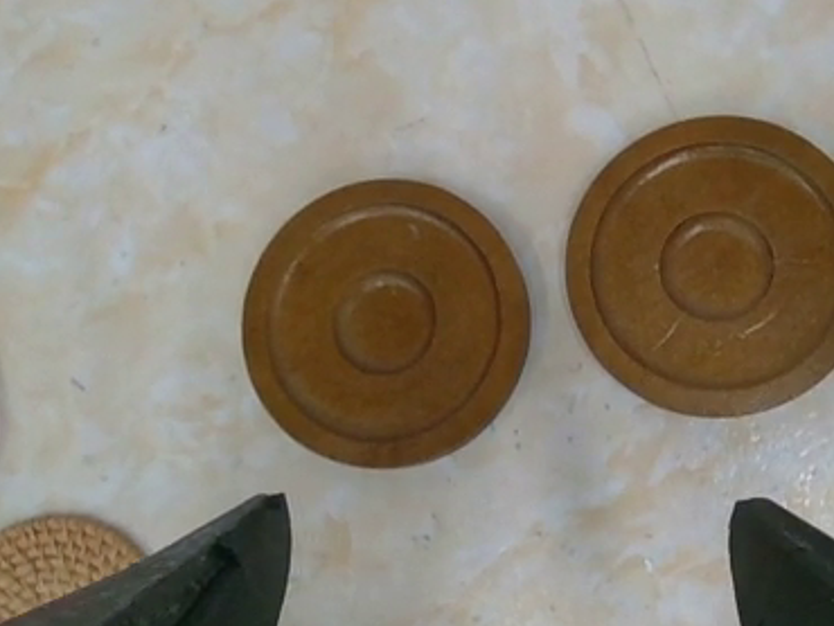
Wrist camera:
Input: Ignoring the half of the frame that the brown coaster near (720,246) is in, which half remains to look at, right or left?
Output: Left
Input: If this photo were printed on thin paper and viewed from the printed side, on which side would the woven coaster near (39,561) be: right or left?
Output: Left
